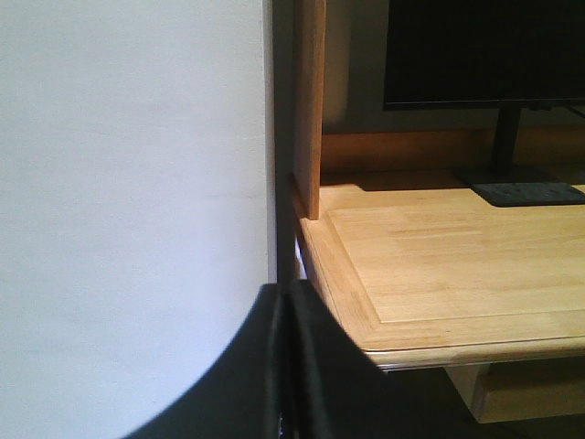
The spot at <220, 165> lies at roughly 677 millimeters from the camera.
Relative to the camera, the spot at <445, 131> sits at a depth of 911 millimeters.
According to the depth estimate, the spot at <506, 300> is 442 millimeters from the camera.
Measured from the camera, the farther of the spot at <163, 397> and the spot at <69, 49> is the spot at <163, 397>.
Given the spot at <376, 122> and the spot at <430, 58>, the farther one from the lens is the spot at <376, 122>.
